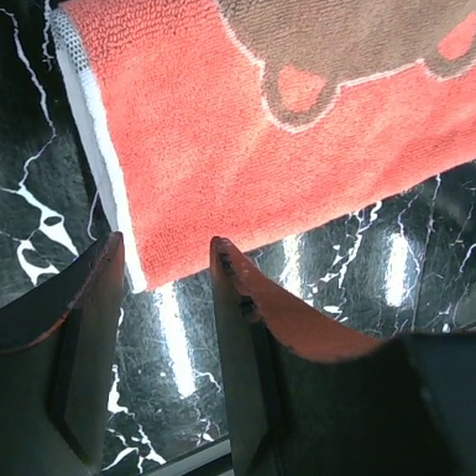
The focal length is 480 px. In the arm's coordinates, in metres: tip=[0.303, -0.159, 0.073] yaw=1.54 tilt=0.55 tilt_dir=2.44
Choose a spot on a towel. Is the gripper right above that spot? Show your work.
Towel: at (265, 85)
Going straight down, the gripper lands at: (132, 195)
Gap right in the picture ≈ 0.056 m
Gap up in the picture ≈ 0.037 m
Picture right, in the arm's axes = (cos(yaw), sin(yaw)) = (cos(1.54), sin(1.54)) = (0.031, 1.000)
Picture up, in the arm's axes = (-sin(yaw), cos(yaw)) = (-1.000, 0.031)
Move = gap right × picture right + gap up × picture up = 0.056 × (0.031, 1.000) + 0.037 × (-1.000, 0.031) = (-0.035, 0.057) m
Goal = tip + move = (0.303, -0.159) + (-0.035, 0.057) = (0.268, -0.102) m
Length of the move = √((-0.035)² + 0.057²) = 0.067 m
Lined up (within 0.02 m)? 0.067 ≥ 0.02, so no
